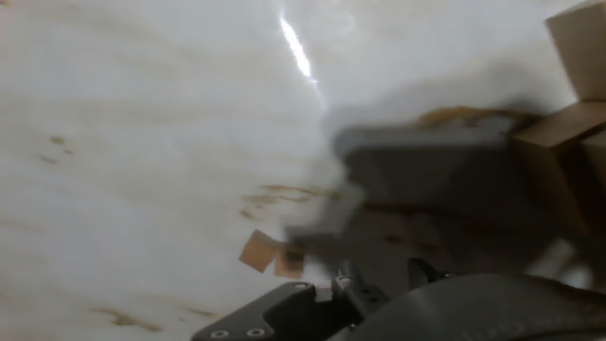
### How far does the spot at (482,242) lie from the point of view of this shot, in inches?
12.2

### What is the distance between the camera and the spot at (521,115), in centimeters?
29.3

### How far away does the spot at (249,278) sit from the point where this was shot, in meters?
0.322

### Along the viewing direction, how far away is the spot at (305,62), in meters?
0.293

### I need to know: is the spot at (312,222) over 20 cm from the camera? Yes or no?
yes

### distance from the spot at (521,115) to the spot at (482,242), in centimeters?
9.3

